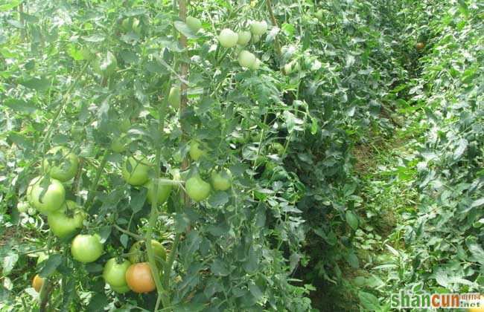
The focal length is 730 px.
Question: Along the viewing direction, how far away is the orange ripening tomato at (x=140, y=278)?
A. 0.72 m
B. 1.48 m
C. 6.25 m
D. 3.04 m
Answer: B. 1.48 m

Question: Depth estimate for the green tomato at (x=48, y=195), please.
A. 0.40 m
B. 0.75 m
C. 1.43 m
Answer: C. 1.43 m

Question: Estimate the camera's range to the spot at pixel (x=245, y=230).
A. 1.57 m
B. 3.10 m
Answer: A. 1.57 m

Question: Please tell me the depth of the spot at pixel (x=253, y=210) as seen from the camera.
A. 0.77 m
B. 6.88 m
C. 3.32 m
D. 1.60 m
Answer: D. 1.60 m

